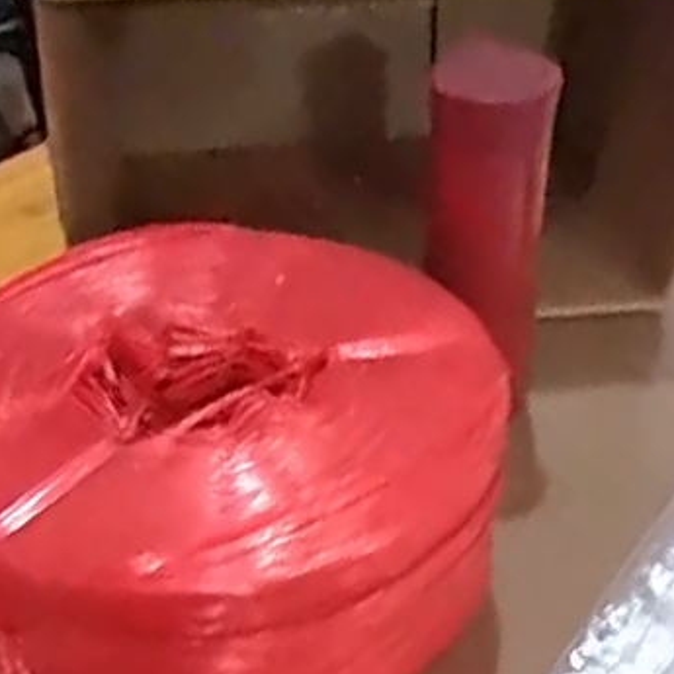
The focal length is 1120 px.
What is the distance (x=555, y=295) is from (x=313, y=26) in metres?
0.307

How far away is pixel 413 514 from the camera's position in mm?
481

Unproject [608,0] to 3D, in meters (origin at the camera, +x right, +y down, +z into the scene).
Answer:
(0.156, -0.193, 0.659)

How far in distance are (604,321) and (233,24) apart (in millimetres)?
344

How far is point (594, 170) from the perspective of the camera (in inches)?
28.93

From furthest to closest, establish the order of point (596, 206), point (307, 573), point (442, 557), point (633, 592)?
point (596, 206)
point (633, 592)
point (442, 557)
point (307, 573)

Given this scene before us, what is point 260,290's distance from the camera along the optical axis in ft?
1.924

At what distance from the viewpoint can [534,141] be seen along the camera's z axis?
2.026 ft

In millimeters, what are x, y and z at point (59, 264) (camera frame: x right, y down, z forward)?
(-152, -40, 608)

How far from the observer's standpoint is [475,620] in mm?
555

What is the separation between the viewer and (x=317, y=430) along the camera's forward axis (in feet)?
1.684

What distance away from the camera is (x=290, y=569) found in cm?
45.9

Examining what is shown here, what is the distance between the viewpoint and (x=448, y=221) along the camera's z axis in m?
0.645

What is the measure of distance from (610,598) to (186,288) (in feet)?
0.872

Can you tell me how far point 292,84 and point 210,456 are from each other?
1.716 feet

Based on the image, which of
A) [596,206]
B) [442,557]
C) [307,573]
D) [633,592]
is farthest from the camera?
[596,206]

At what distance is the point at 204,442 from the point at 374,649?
0.398ft

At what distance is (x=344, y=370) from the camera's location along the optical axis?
1.772ft

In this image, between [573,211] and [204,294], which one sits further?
[573,211]

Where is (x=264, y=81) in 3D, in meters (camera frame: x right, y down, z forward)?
(-0.061, -0.214, 0.937)

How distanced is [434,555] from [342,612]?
49 millimetres

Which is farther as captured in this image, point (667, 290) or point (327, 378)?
point (667, 290)

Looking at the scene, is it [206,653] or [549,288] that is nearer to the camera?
[206,653]
